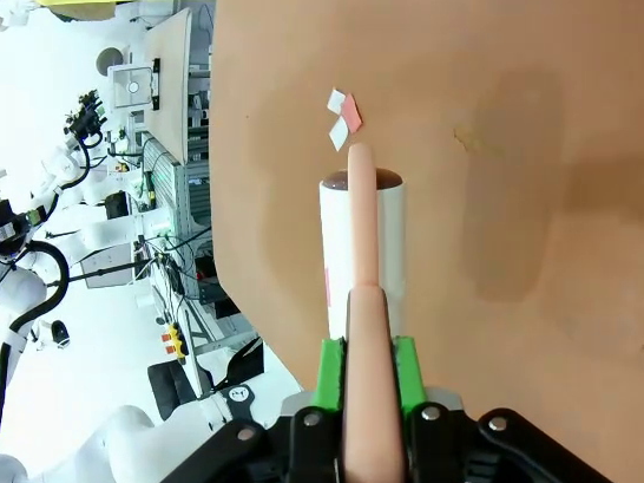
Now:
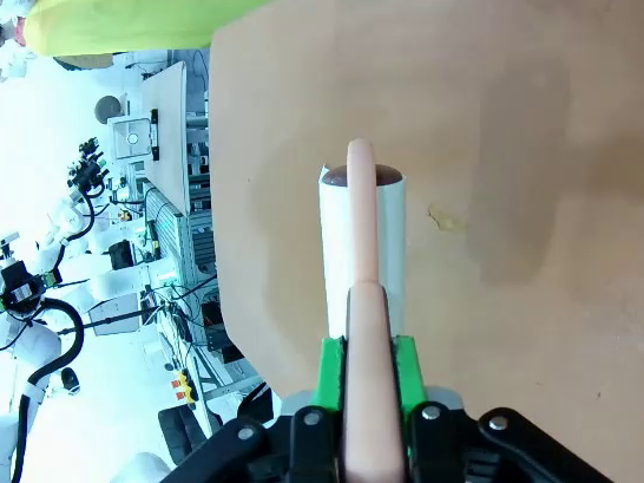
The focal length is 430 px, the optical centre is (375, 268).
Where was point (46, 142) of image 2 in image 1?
[46, 93]
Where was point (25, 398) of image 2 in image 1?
[6, 346]
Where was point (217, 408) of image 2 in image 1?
[207, 363]
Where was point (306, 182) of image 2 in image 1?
[312, 116]
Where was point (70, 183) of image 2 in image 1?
[66, 130]
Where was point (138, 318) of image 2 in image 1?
[131, 270]
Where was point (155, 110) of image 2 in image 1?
[157, 59]
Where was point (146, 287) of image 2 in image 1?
[140, 237]
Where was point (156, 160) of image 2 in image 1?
[156, 109]
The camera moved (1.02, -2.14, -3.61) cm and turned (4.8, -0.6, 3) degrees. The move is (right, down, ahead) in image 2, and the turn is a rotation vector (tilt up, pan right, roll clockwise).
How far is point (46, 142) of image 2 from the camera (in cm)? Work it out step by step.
In image 1: (46, 93)
Lens distortion: too large to triangulate
Estimated depth ≈ 324.8 cm
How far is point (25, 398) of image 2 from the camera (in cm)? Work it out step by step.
In image 1: (6, 346)
Lens distortion: too large to triangulate
Estimated depth ≈ 60.5 cm
